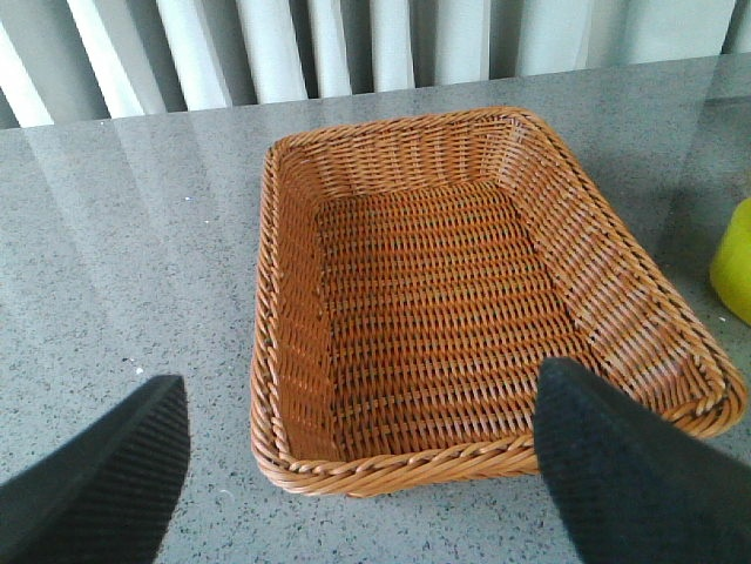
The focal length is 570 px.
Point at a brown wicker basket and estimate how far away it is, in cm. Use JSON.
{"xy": [441, 253], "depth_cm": 45.2}
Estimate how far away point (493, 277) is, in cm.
42.6
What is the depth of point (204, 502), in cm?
32.2
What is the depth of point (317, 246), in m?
0.47
